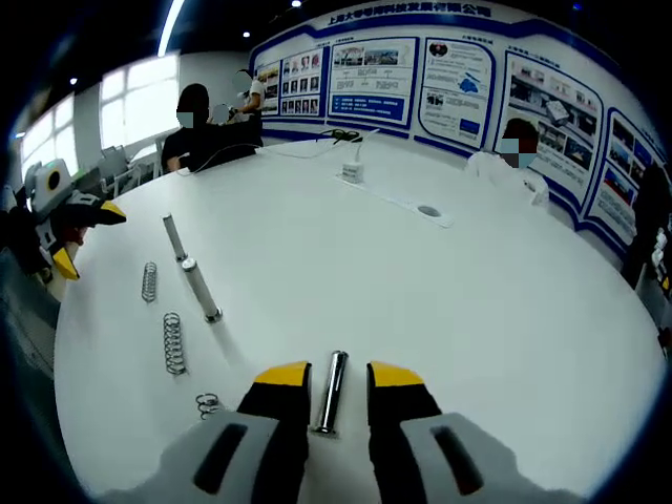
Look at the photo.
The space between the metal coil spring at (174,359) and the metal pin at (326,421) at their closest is 9.8 centimeters.
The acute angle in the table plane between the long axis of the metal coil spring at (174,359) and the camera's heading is 30°.
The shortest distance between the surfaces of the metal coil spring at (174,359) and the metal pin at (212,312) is 2.4 centimeters.
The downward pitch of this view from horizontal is 37°.
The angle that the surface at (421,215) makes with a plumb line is 90°.
